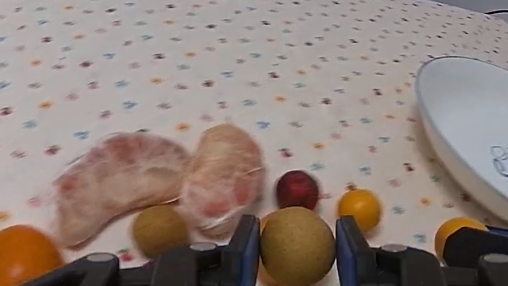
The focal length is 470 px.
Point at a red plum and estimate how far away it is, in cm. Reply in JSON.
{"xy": [297, 190], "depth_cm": 24.9}
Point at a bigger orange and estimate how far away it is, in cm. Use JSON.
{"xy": [16, 258], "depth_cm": 14.7}
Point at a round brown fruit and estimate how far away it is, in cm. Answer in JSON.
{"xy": [295, 247], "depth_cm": 13.6}
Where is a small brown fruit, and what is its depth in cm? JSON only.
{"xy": [160, 229], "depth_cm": 20.0}
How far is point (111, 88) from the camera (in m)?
0.295
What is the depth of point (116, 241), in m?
0.209
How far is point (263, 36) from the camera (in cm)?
41.3
